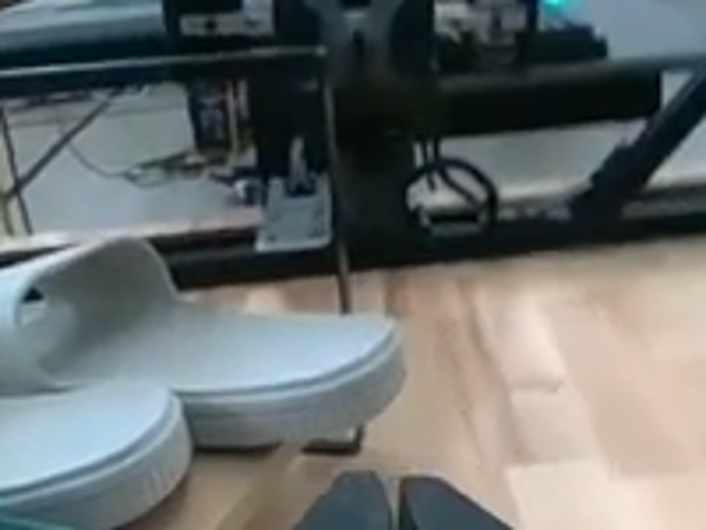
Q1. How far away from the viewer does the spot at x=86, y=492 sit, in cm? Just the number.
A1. 32.4

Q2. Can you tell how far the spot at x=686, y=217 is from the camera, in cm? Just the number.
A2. 55.0

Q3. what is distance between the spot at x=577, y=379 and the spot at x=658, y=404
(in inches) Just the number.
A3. 1.3

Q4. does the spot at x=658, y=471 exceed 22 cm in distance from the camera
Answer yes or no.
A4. Yes.

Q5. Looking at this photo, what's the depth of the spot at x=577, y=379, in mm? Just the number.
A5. 434

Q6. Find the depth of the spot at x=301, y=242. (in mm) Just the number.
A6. 586

